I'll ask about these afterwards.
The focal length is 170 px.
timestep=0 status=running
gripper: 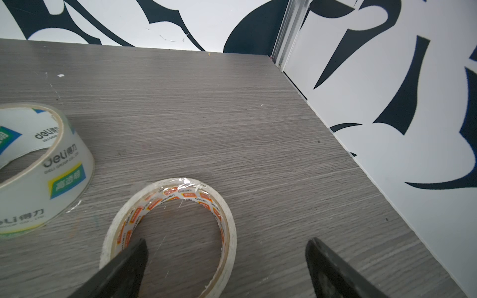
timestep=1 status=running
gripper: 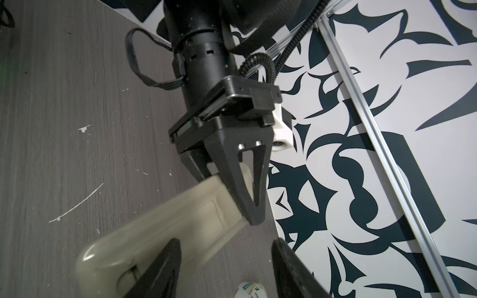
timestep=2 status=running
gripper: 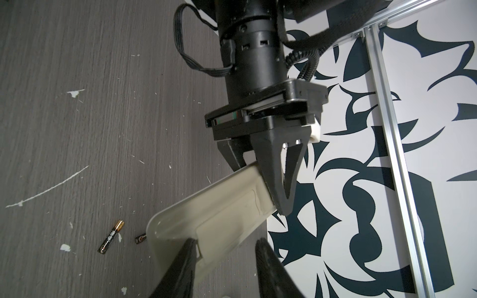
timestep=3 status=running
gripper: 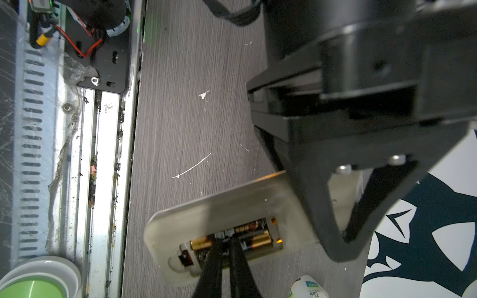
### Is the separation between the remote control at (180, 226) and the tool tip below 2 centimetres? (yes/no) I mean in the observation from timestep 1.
no

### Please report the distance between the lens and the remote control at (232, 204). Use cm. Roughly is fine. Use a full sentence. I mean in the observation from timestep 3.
From the lens, the remote control at (232, 204) is about 9 centimetres away.

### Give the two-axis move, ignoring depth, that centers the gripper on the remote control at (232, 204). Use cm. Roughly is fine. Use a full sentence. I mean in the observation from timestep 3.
Depth aside, aligning with the remote control at (232, 204) needs a move of 0 centimetres right and 2 centimetres up.

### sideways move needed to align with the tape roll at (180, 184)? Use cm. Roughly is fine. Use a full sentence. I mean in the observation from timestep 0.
For the fingers to line up with the tape roll at (180, 184), the hand should shift 4 centimetres left.

